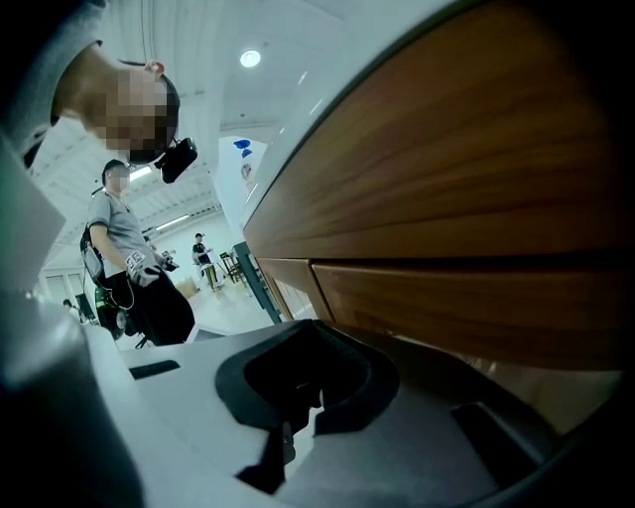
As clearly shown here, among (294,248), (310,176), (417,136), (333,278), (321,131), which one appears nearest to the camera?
(417,136)

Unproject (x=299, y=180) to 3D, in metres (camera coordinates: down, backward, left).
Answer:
(-0.044, -0.090, 0.010)

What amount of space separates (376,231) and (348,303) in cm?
6.0

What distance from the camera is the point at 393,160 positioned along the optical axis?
4.3cm

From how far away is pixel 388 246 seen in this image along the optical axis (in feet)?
0.200

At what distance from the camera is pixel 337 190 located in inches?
2.76

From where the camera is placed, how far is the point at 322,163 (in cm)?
6.9

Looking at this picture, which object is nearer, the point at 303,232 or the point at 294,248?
the point at 303,232

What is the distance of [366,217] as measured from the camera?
6.4 cm

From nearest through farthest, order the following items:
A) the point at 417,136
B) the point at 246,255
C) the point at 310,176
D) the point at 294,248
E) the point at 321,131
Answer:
the point at 417,136 < the point at 321,131 < the point at 310,176 < the point at 294,248 < the point at 246,255

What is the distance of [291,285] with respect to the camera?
210 mm

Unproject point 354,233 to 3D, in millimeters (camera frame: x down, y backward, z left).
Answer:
(-7, -74, -20)

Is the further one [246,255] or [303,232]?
[246,255]

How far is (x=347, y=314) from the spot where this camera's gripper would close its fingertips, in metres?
0.035

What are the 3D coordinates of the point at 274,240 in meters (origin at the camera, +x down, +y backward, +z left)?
(-0.010, -0.182, 0.050)

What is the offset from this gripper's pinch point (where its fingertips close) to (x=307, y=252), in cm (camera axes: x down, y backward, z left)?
(-5.0, -1.8, 0.0)

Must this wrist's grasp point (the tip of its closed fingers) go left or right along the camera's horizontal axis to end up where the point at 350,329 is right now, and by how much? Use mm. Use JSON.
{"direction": "right", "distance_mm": 30}

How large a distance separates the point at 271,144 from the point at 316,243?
0.081 meters

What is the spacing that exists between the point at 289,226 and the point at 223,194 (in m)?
3.526

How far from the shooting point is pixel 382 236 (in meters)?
0.061

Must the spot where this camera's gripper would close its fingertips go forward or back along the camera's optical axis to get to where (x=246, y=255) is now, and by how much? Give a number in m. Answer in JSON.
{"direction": "forward", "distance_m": 0.856}

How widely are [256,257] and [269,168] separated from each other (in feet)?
0.872

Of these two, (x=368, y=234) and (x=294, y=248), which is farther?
(x=294, y=248)

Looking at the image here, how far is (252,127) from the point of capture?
366.7 centimetres

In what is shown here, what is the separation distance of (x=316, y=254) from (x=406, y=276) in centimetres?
6.9

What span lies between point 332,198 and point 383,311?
6.7 cm

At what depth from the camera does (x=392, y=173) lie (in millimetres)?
46
